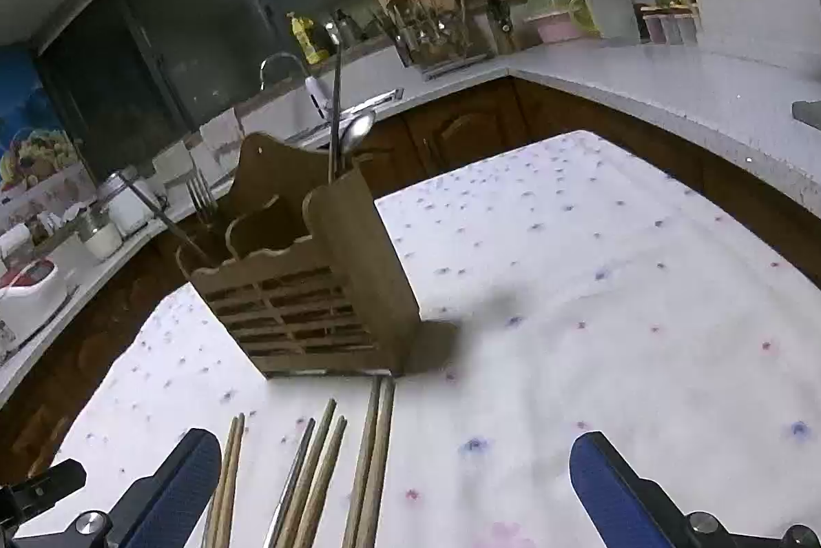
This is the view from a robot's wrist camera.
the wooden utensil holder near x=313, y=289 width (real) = 15.1 centimetres
